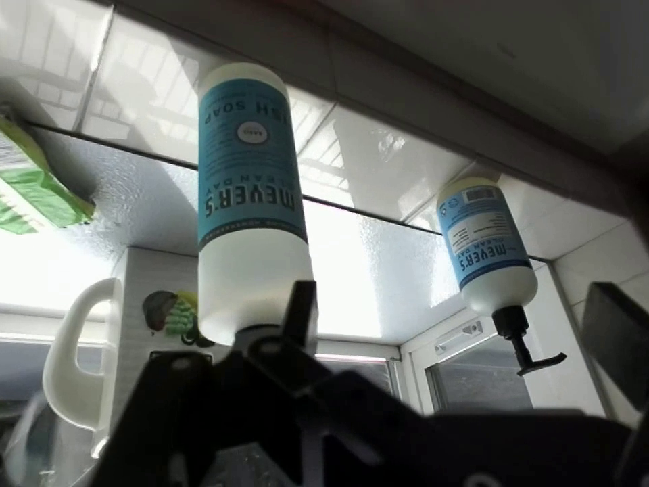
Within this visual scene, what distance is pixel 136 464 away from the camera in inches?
3.27

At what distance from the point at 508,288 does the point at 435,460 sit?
1.187 feet

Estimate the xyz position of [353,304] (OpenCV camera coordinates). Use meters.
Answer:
(0.041, 0.083, 0.679)

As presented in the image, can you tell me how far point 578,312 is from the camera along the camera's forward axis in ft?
1.998

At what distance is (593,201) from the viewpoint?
1.791 feet

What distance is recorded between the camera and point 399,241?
21.32 inches

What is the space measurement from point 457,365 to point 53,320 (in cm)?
56.7

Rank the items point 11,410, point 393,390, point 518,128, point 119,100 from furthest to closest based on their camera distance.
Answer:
point 393,390, point 11,410, point 518,128, point 119,100

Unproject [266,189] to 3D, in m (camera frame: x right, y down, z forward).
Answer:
(-0.032, -0.030, 0.276)

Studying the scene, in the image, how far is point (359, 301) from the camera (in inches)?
26.47

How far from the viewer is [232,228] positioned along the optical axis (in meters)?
0.263

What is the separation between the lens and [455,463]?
2.82 inches

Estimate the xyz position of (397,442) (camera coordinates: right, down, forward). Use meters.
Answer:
(0.012, 0.032, 0.079)

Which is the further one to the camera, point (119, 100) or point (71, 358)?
point (71, 358)

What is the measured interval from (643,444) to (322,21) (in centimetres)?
39.2

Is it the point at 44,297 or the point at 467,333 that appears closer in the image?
the point at 44,297

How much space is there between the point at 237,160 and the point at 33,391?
1.986 feet

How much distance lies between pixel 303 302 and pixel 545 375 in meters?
0.587

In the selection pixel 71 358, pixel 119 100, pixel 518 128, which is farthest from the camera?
pixel 518 128

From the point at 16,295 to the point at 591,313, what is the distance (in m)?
0.578

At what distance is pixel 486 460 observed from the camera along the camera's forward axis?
0.075 metres

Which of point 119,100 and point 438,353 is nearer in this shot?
point 119,100

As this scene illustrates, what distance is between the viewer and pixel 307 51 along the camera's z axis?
375 millimetres
